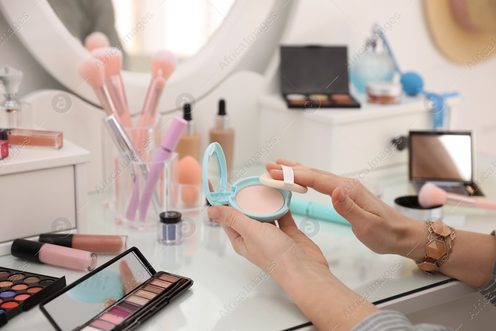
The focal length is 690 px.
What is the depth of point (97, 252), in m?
0.72
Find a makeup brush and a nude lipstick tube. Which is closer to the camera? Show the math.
Makeup brush: at (155, 91), depth ≈ 82.8 cm
Nude lipstick tube: at (87, 242), depth ≈ 71.6 cm
Depths: 71.6 < 82.8
Answer: nude lipstick tube
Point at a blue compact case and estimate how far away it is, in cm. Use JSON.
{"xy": [237, 187], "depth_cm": 72.9}
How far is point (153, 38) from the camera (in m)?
0.93
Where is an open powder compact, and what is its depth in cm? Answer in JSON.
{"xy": [249, 190], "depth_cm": 72.6}
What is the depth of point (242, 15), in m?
0.98
